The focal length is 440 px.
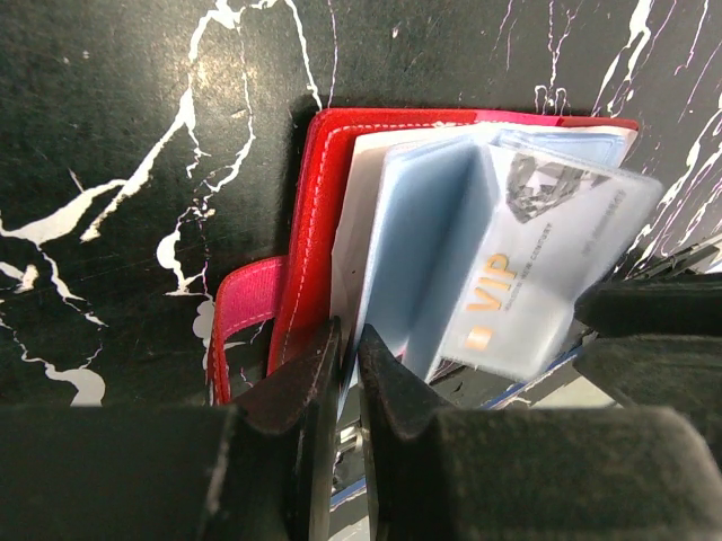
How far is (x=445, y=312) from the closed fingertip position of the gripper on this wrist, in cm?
4.0

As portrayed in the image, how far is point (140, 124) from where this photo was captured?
0.272ft

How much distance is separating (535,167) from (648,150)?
13.0 centimetres

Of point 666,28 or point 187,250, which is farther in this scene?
point 666,28

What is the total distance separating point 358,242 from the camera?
0.393 ft

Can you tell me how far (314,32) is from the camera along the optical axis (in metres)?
0.092

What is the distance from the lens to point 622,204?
0.462ft

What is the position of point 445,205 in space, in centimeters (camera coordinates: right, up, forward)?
(2.9, 2.1, 13.8)

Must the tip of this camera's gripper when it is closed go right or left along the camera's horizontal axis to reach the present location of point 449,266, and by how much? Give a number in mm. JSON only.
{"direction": "right", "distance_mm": 36}

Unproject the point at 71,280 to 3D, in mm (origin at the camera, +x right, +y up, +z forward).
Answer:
(-59, -1, 92)

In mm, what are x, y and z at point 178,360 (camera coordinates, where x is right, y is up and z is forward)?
(-48, -24, 122)

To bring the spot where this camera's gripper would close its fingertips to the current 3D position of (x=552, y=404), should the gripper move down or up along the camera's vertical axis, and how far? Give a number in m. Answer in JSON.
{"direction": "down", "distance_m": 0.113}

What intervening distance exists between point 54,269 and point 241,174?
0.043 m

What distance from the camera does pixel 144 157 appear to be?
87 mm

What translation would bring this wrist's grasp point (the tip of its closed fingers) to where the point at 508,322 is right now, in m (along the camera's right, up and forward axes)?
(0.065, -0.001, 0.030)

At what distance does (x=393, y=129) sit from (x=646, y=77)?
5.65 inches

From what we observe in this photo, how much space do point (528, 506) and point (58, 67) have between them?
0.088 meters

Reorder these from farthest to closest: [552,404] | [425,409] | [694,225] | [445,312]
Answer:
[552,404], [694,225], [445,312], [425,409]

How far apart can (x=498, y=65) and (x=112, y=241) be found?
11.4 cm

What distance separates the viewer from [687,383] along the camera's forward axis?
11.9cm

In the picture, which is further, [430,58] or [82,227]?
[430,58]

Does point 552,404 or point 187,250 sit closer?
point 187,250

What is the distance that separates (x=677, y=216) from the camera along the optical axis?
332 millimetres

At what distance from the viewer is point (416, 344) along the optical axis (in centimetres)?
17.6

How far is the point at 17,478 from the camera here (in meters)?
0.031

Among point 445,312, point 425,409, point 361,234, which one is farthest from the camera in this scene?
point 445,312

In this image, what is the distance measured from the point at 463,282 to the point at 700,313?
2.98 inches
